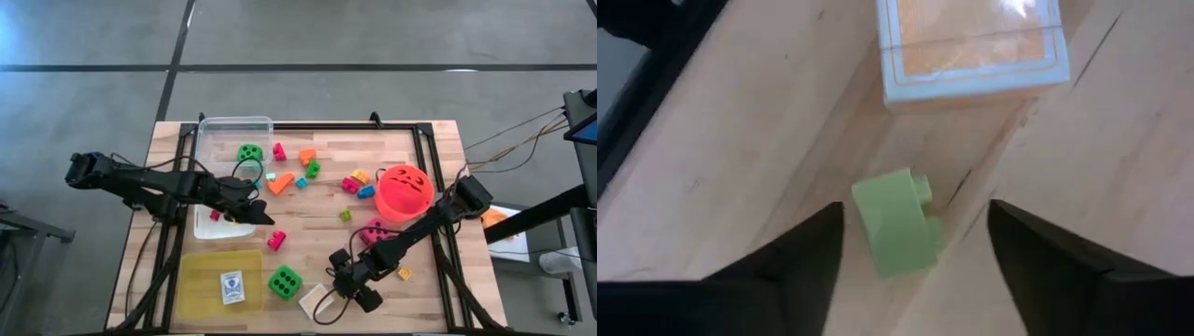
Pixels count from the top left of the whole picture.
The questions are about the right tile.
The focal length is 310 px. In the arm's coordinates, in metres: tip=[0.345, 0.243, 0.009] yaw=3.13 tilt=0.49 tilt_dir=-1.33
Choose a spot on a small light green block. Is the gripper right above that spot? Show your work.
Small light green block: pixel (897, 224)
Where the gripper would land: (923, 217)
Gap right in the image ≈ -0.007 m
Gap up in the image ≈ -0.001 m
Image right, in the arm's axes = (cos(yaw), sin(yaw)) = (cos(3.13), sin(3.13)) = (-1.000, 0.012)
Image up, in the arm's axes = (-sin(yaw), cos(yaw)) = (-0.012, -1.000)
Move = gap right × image right + gap up × image up = -0.007 × (-1.000, 0.012) + (-0.001) × (-0.012, -1.000) = (0.007, 0.001) m
New position = tip + move = (0.345, 0.243) + (0.007, 0.001) = (0.352, 0.244) m
Length of the move = √(0.007² + 0.001²) = 0.007 m
Lined up (within 0.02 m)? 0.007 < 0.02, so yes
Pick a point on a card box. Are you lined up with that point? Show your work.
Card box: pixel (970, 46)
Where the gripper would land: (923, 217)
Gap right in the image ≈ 0.017 m
Gap up in the image ≈ 0.061 m
Image right, in the arm's axes = (cos(yaw), sin(yaw)) = (cos(3.13), sin(3.13)) = (-1.000, 0.012)
Image up, in the arm's axes = (-sin(yaw), cos(yaw)) = (-0.012, -1.000)
Move = gap right × image right + gap up × image up = 0.017 × (-1.000, 0.012) + 0.061 × (-0.012, -1.000) = (-0.018, -0.061) m
New position = tip + move = (0.345, 0.243) + (-0.018, -0.061) = (0.327, 0.182) m
Length of the move = √((-0.018)² + (-0.061)²) = 0.064 m
Lined up (within 0.02 m)? 0.064 ≥ 0.02, so no
